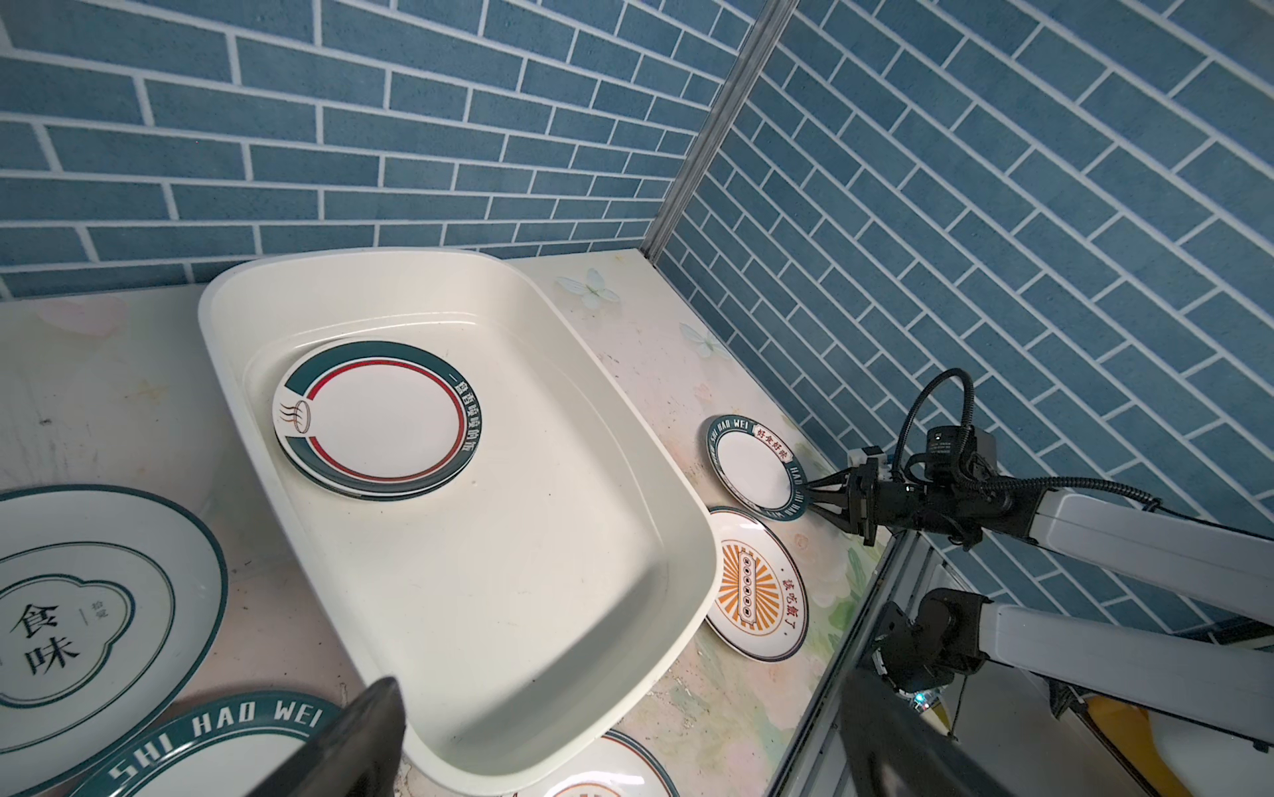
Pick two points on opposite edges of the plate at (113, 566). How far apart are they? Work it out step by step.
Physical size ≈ 16.4 cm
Opposite edges: (113, 487), (113, 748)
Size in the image = 748 − 487 = 261 px
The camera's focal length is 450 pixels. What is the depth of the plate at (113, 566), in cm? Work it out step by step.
Distance from the camera = focal length × physical size ÷ size in the image = 450 × 16.4 ÷ 261 = 28.3 cm
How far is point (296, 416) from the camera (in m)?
0.396
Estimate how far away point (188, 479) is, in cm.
35.9
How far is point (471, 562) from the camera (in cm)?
40.6
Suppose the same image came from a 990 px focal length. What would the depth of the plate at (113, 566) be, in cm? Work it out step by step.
Distance from the camera = focal length × physical size ÷ size in the image = 990 × 16.4 ÷ 261 = 62.2 cm
